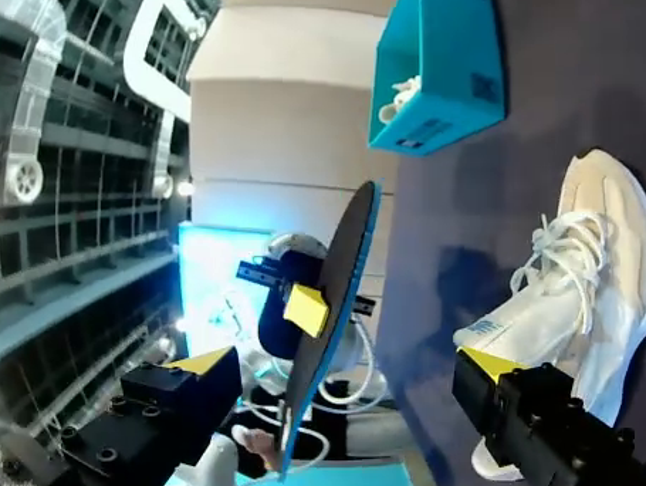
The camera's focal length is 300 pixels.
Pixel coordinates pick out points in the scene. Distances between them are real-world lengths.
Distance from the point at (239, 137) to the point at (260, 277)?
=> 1.72 meters.
Distance from the point at (256, 76) to the point at (161, 203)?
=> 6.06 meters.
Distance from the point at (193, 347) to the point at (399, 482)?
=> 2.07 meters.
Give me the depth of the point at (260, 277).
=> 0.27 meters.
which is nearer, the point at (256, 76) or the point at (239, 137)
=> The point at (256, 76).
Distance from camera: which is greater, the point at (128, 290) or the point at (399, 482)?
=> The point at (128, 290).
